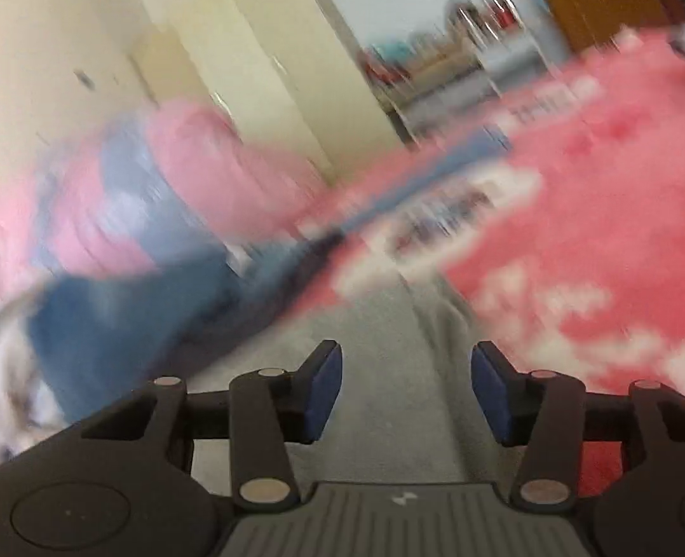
Depth estimate for the point at (106,231), please. Measure in mm. Leave out the unit.

962

Is the point at (414,186) farther from the camera than the point at (4,268), or is it the other way around?

point at (4,268)

Which is the far one, the point at (462,45) or the point at (663,226)?

point at (462,45)

What distance separates the point at (450,84) from the point at (462,45)? Measure in mm. Leave out the unit.

219

